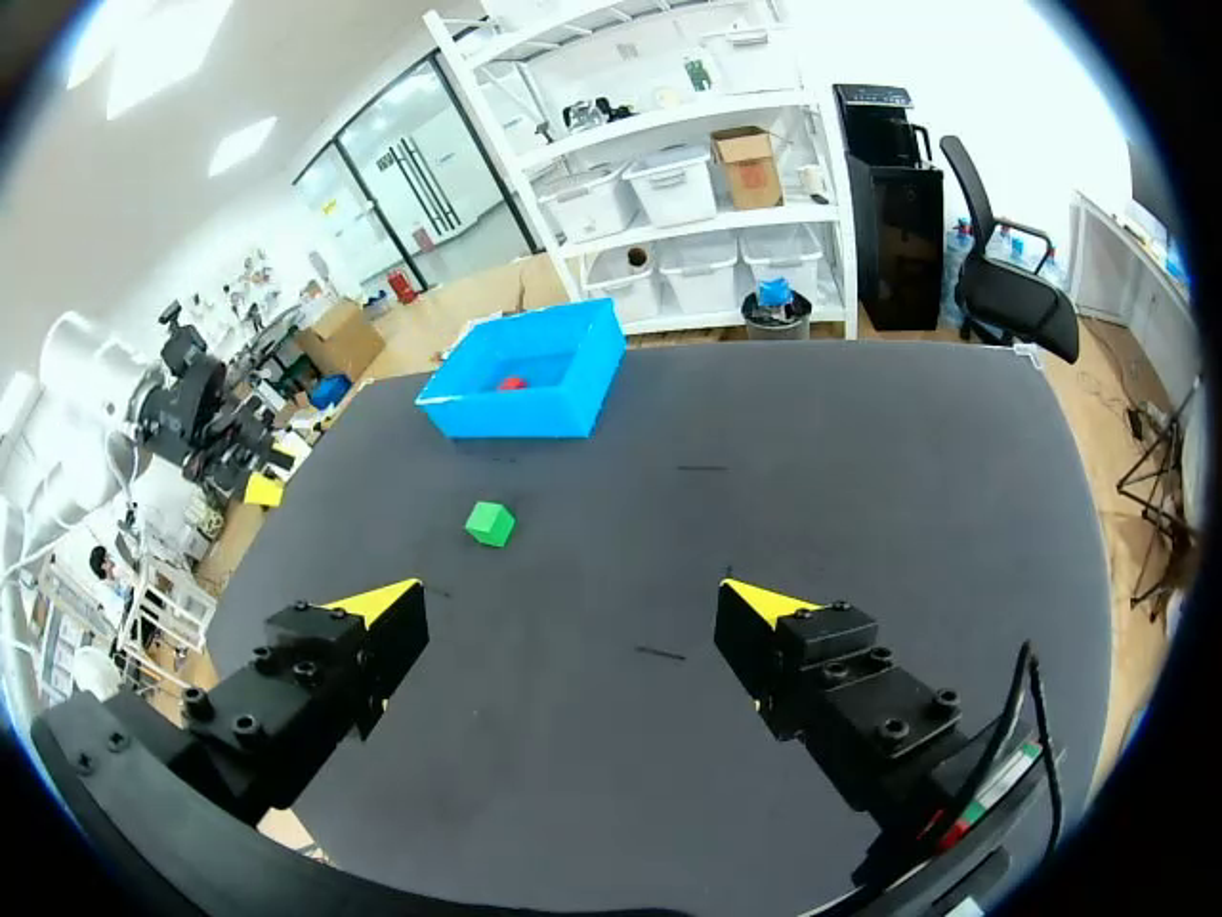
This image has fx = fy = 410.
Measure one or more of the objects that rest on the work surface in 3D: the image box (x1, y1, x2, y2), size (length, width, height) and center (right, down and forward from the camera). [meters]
1. green cube: [466, 501, 516, 548]; [0.035, 0.033, 0.026]; [-0.111, 0.065, 0.363] m

